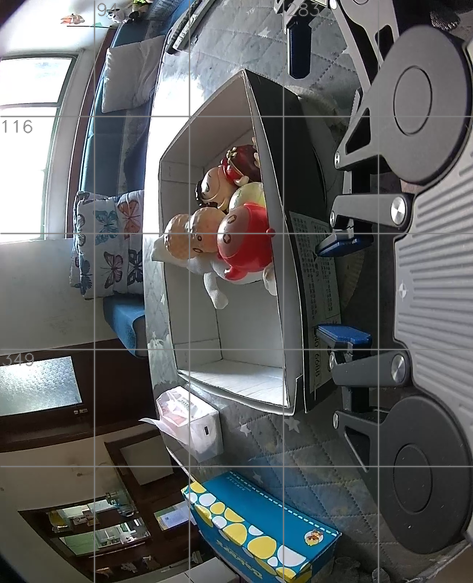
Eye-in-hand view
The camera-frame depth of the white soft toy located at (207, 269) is 26 centimetres.
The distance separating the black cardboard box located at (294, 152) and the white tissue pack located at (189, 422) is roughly 36 centimetres.
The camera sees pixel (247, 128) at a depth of 27 centimetres.
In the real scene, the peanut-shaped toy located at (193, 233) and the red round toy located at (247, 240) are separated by 8 centimetres, point to point.
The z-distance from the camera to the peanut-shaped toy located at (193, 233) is 23 centimetres.
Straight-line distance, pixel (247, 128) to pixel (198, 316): 23 centimetres.
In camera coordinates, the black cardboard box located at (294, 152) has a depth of 19 centimetres.
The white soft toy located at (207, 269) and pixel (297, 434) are 20 centimetres apart.
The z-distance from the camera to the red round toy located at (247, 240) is 17 centimetres.
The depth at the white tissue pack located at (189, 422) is 35 centimetres.
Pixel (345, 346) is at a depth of 10 centimetres.
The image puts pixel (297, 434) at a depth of 26 centimetres.
